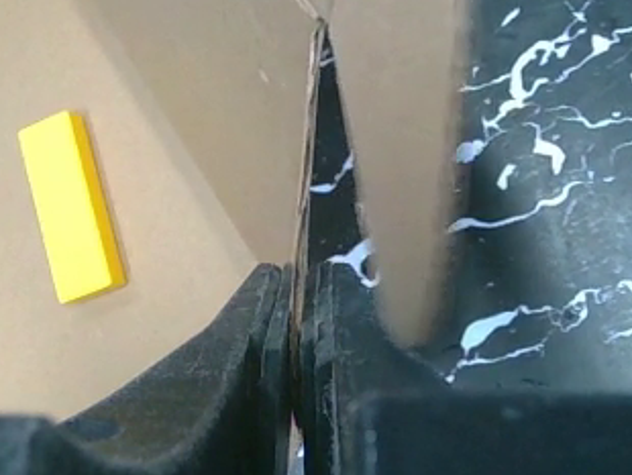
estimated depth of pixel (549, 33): 333 mm
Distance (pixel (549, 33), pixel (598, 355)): 135 mm
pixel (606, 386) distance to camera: 318 mm
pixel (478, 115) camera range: 341 mm
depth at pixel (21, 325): 399 mm
